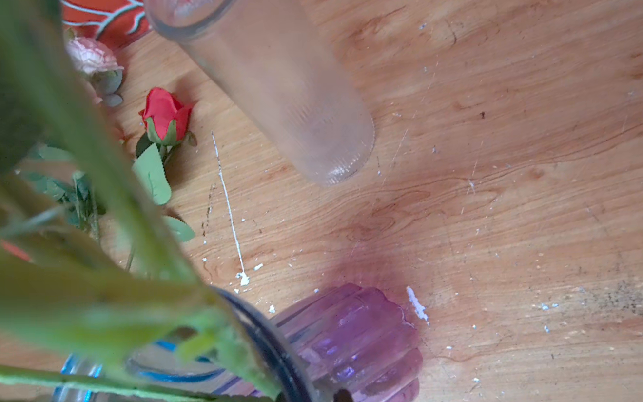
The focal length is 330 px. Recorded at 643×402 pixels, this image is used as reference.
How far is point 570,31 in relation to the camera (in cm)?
27.9

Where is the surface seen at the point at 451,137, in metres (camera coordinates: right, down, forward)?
(0.114, -0.052, 0.295)

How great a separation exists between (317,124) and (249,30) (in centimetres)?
8.9

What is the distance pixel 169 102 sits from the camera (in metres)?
0.383

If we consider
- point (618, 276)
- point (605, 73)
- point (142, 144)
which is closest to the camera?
point (618, 276)

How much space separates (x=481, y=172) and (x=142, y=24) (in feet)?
1.695

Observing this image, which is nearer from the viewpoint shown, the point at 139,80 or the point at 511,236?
the point at 511,236

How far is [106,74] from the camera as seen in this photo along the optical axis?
454 mm

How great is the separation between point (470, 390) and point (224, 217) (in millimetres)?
280

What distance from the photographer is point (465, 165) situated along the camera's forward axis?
285 mm

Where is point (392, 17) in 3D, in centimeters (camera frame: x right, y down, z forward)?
(7.1, -17.4, 34.4)

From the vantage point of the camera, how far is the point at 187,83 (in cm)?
43.4

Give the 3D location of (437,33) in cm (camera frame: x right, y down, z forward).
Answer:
(11.0, -14.8, 32.1)

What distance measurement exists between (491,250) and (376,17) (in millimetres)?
245

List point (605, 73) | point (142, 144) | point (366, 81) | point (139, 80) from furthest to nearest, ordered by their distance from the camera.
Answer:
point (139, 80), point (142, 144), point (366, 81), point (605, 73)

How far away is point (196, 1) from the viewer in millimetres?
157

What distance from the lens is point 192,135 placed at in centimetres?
41.0

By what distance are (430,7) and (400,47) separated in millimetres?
44

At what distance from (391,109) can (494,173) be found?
10.8 centimetres

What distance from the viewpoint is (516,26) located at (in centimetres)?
29.6

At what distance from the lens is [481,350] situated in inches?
9.82

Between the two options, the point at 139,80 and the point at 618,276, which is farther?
the point at 139,80

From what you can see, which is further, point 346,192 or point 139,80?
point 139,80
